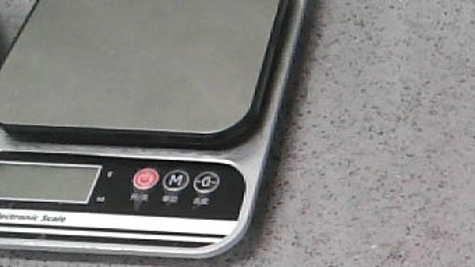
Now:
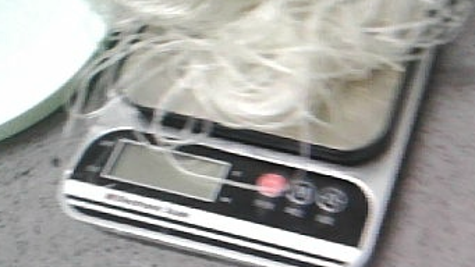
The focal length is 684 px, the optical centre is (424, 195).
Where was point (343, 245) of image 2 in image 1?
[221, 220]
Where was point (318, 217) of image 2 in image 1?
[194, 200]
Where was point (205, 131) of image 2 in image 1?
[75, 139]
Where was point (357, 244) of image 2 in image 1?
[235, 217]
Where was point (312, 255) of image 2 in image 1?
[191, 234]
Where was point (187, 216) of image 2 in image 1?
[63, 220]
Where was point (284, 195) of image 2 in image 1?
[158, 185]
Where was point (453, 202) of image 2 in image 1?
[331, 172]
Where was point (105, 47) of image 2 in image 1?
out of view
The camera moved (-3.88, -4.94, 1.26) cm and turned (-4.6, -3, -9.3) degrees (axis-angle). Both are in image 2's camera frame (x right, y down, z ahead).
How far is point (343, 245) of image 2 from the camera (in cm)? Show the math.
In image 1: (221, 220)
Lens distortion: small
Corrected for the turn = (221, 220) rotated by (4.6, 3, 9.3) degrees = (262, 135)
Shift in y = 135 − 245 = -110 px
Pixels from centre = 135 − 195 = -60 px
Depth = (focal length × move down − pixels from centre × move ahead) / shift = (684 × (-4.94) − (-60) × 1.26) / (-110) = (-3378.96 − (-75.6)) / (-110) = -3303.36 / (-110) = 30.0 cm
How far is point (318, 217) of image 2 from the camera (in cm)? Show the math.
In image 1: (194, 200)
Lens distortion: small
Corrected for the turn = (194, 200) rotated by (4.6, 3, 9.3) degrees = (239, 112)
Shift in y = 112 − 217 = -105 px
Pixels from centre = 112 − 195 = -83 px
Depth = (focal length × move down − pixels from centre × move ahead) / shift = (684 × (-4.94) − (-83) × 1.26) / (-105) = (-3378.96 − (-104.58)) / (-105) = -3274.38 / (-105) = 31.2 cm
